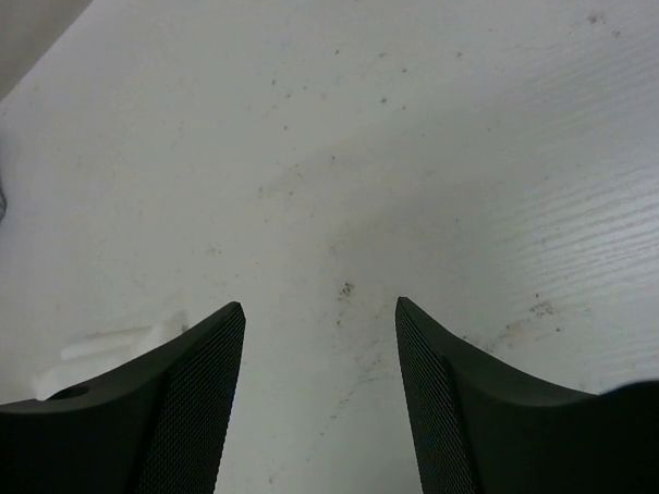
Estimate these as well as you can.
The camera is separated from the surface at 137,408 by 7.1 cm.
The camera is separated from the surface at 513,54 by 20.8 cm.
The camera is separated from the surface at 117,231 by 38.4 cm.
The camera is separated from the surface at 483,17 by 22.1 cm.
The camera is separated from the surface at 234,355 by 13.6 cm.
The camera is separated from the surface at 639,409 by 3.5 cm.
